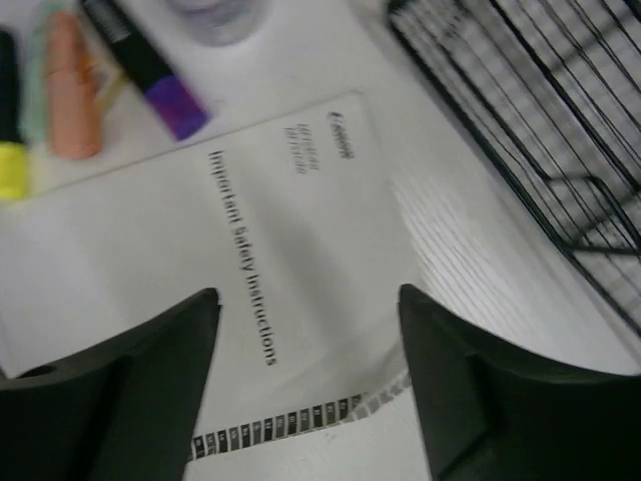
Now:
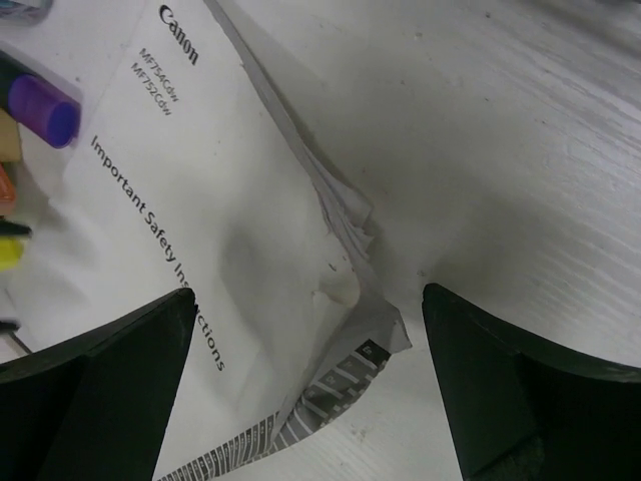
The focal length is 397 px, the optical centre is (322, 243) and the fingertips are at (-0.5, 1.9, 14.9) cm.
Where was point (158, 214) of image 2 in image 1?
[251, 232]
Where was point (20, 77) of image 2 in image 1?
[171, 76]
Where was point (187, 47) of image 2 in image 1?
[342, 146]
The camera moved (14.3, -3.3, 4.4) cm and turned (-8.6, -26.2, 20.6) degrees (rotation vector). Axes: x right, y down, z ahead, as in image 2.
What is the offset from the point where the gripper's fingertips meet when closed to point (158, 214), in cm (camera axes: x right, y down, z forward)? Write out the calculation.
In image 1: (251, 232)
Lens distortion: small
Without the rotation = (251, 232) rotated by (8.6, 26.2, -20.6) degrees = (422, 164)
Shift in x = 422 - 158 = 264 px
Pixels from centre = 422 - 322 = 100 px
Depth = (focal length · move right - pixels from centre · move ahead) / shift = (397 · 14.3 - 100 · 4.4) / 264 = (5677.1 - 440) / 264 = 5237.1 / 264 = 19.8 cm
Right of the camera = (x - centre x) · depth / focal length = (158 - 322) · 19.8 / 397 = -8.2 cm
Down from the camera = (y - centre y) · depth / focal length = (214 - 243) · 19.8 / 397 = -1.4 cm
From the fingertips = (right, down, depth) - fingertips = (-8.2, -1.4, 19.8) - (-0.5, 1.9, 14.9) = (-7.7, -3.3, 4.9) cm
Between the fingers? no
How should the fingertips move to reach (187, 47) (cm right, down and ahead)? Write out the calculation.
In image 1: (342, 146)
Lens distortion: small
Without the rotation = (342, 146) rotated by (8.6, 26.2, -20.6) degrees = (488, 27)
Shift in x = 488 - 187 = 301 px
Pixels from centre = 488 - 322 = 166 px
Depth = (focal length · move right - pixels from centre · move ahead) / shift = (397 · 14.3 - 166 · 4.4) / 301 = (5677.1 - 730.4) / 301 = 4946.7 / 301 = 16.4 cm
Right of the camera = (x - centre x) · depth / focal length = (187 - 322) · 16.4 / 397 = -5.6 cm
Down from the camera = (y - centre y) · depth / focal length = (47 - 243) · 16.4 / 397 = -8.1 cm
From the fingertips = (right, down, depth) - fingertips = (-5.6, -8.1, 16.4) - (-0.5, 1.9, 14.9) = (-5.1, -10.0, 1.5) cm
Between the fingers? no
